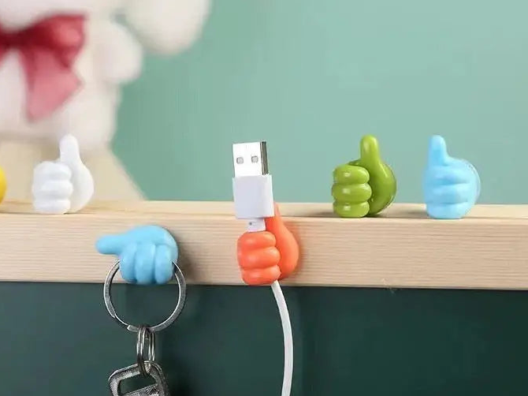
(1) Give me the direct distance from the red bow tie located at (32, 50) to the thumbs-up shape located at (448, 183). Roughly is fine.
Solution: Estimated: 335mm.
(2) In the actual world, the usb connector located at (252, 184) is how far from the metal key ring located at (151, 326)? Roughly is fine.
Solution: About 67mm apart.
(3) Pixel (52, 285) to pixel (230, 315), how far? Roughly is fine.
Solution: approx 69mm
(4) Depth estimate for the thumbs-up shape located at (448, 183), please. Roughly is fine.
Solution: That's 434mm.
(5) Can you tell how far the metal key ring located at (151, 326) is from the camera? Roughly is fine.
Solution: It's roughly 438mm from the lens.
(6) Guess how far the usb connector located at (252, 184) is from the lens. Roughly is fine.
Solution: 415mm or so.
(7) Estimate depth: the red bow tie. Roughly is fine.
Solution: The camera is 692mm from the red bow tie.
